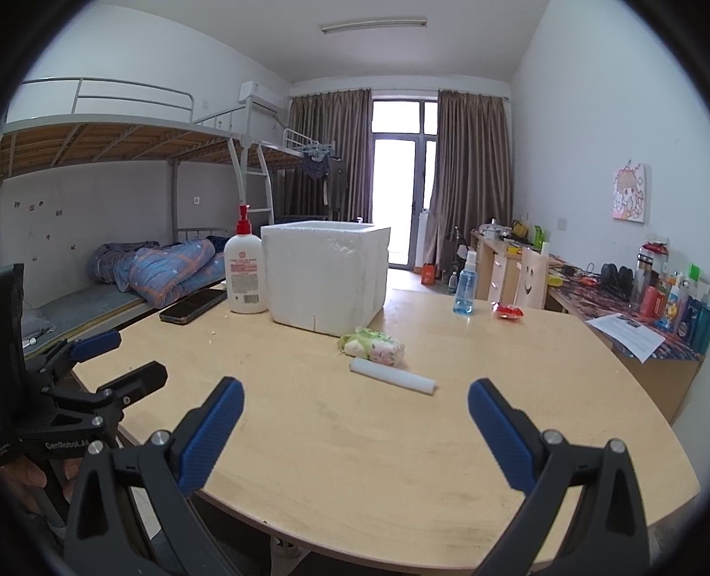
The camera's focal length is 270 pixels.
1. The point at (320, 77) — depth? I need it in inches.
About 123.9 in.
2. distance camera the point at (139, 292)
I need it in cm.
About 116.2 cm.
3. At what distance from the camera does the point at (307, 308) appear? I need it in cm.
About 41.4 cm.
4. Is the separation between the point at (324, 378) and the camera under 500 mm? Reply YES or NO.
YES.
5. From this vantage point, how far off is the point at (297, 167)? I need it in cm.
About 342.5 cm.
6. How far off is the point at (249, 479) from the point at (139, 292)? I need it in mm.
About 1508 mm.
